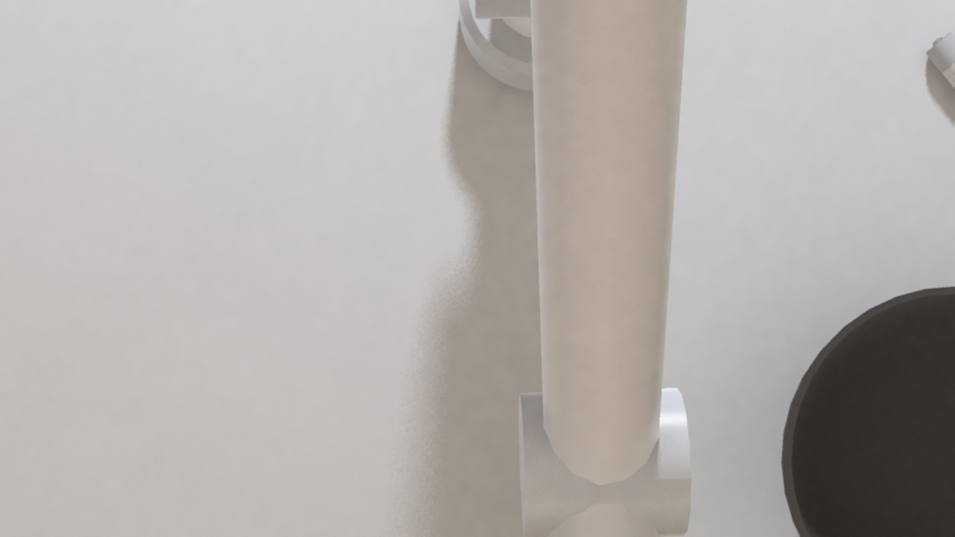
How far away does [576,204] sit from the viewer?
43.8cm

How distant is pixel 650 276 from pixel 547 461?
0.345ft

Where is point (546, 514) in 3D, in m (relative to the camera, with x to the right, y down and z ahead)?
(0.025, 0.088, 0.544)

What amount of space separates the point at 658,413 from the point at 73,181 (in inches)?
11.67

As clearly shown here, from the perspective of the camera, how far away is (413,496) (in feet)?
2.159

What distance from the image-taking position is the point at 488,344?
0.667m

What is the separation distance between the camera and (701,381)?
0.665 meters

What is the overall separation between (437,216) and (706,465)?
0.526 ft

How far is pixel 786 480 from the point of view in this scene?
0.599 meters

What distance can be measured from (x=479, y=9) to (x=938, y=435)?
27.3cm

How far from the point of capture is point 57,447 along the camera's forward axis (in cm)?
66.0

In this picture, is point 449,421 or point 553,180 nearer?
point 553,180

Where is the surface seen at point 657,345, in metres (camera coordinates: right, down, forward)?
(0.059, 0.025, 0.497)

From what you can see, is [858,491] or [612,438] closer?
[612,438]

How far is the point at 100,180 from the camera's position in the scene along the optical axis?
67.5 cm

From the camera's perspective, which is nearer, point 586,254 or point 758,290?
point 586,254

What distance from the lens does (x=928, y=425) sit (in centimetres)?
65.9

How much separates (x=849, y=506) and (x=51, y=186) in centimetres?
37.6

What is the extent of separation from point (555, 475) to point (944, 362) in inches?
8.28

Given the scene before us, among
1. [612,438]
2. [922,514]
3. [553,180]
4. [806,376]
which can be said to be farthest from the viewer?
[922,514]

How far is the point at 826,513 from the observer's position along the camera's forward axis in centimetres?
64.2

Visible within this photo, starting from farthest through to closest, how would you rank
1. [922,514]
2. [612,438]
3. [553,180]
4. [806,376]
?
1. [922,514]
2. [806,376]
3. [612,438]
4. [553,180]

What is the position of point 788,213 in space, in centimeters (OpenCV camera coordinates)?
(13.8, -2.4, 67.4)
